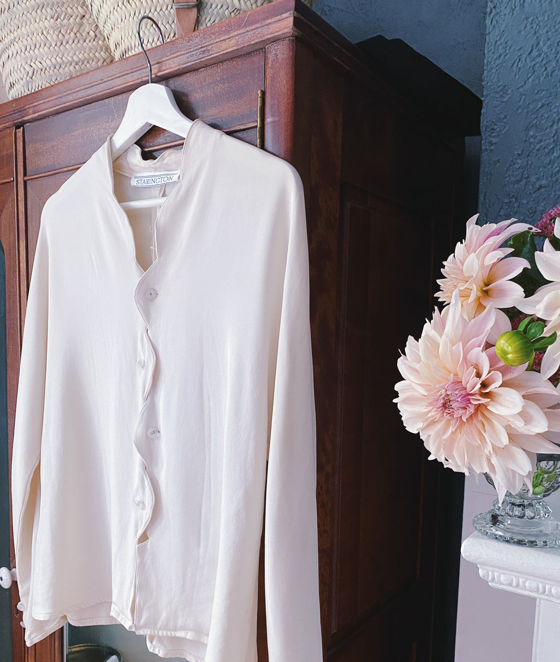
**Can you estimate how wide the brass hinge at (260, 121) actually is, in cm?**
0.8 cm

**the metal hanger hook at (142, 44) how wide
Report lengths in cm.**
3.6 cm

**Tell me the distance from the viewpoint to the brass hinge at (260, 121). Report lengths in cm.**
101.5 cm

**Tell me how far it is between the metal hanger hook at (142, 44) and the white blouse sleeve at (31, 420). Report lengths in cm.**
57.4 cm

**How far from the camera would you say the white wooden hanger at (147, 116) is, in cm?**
109.8 cm

